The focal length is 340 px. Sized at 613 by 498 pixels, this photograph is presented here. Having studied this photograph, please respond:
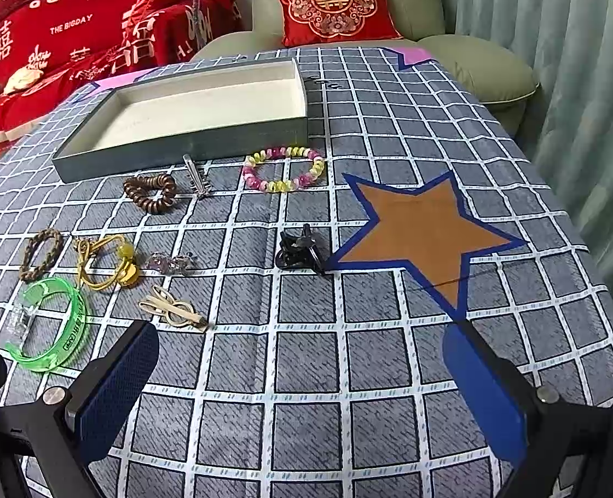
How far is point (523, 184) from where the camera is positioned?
27.5 cm

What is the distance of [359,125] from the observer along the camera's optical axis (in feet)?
1.148

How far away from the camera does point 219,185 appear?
0.291 metres

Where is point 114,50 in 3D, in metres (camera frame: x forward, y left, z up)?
(1.116, 0.849, 0.863)

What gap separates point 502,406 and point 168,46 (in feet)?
3.735

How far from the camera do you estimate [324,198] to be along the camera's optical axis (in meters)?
0.271

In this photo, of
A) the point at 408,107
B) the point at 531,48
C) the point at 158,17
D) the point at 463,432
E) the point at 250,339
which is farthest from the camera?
the point at 158,17

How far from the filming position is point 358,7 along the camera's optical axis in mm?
918

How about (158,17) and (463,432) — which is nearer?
(463,432)

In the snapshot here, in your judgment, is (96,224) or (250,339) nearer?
(250,339)

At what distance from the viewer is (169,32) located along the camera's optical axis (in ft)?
2.726

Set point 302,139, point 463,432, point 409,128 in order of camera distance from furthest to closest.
1. point 409,128
2. point 302,139
3. point 463,432

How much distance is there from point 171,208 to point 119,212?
0.182ft

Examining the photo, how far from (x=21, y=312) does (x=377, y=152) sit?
0.356m

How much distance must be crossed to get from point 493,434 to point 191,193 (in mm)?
284

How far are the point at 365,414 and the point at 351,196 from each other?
17.1cm

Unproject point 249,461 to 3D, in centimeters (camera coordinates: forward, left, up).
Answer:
(14.4, 2.8, -10.8)

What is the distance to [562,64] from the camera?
574mm

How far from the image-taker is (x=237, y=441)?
151 mm

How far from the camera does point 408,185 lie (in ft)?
0.918

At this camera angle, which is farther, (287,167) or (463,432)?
(287,167)

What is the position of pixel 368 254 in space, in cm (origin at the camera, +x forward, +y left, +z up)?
(23.1, -4.3, -0.4)

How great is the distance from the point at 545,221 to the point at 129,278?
33.7cm
